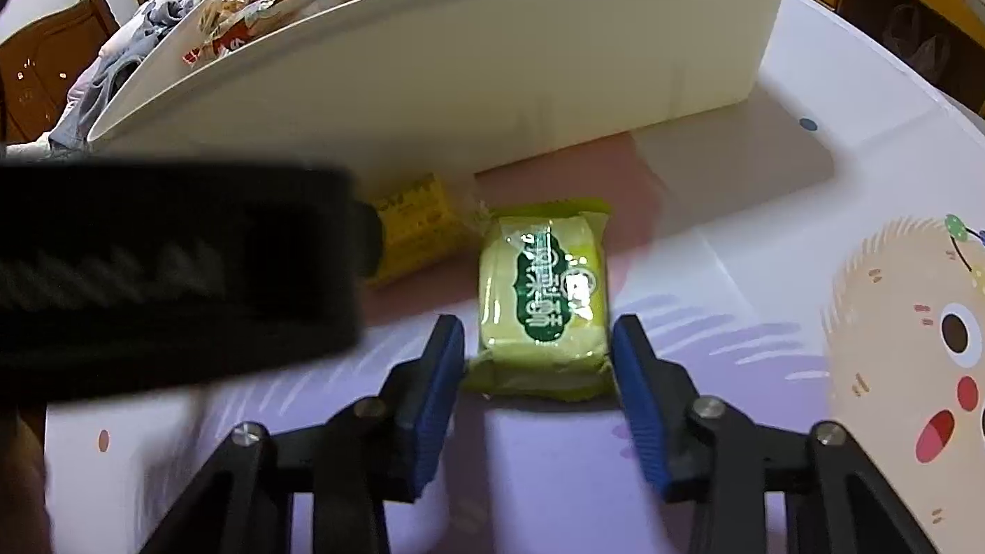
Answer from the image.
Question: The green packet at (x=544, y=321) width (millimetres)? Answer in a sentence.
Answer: Side to side, the width of the green packet at (x=544, y=321) is about 37 millimetres.

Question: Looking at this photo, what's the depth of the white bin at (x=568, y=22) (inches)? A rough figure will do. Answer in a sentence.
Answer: The z-distance from the camera to the white bin at (x=568, y=22) is 5 inches.

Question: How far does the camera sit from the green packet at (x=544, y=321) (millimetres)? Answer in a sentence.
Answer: Looking through the camera, the green packet at (x=544, y=321) is about 117 millimetres away.

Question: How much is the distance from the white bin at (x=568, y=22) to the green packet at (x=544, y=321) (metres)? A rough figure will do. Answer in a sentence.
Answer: Between the white bin at (x=568, y=22) and the green packet at (x=544, y=321), the distance is 0.10 metres.

